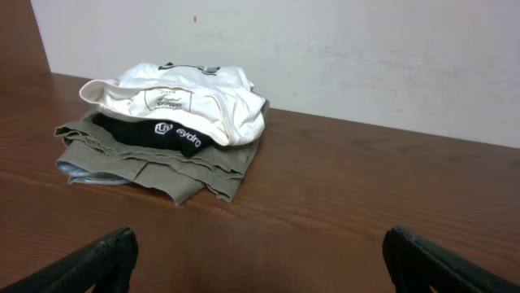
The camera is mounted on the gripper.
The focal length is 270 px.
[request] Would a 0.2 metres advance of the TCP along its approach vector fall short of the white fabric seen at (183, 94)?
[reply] yes
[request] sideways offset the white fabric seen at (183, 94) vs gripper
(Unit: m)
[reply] That's 0.107 metres left.
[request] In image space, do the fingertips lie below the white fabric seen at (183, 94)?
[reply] Yes.
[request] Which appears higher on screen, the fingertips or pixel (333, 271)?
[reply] In the image, the fingertips appear higher than pixel (333, 271).
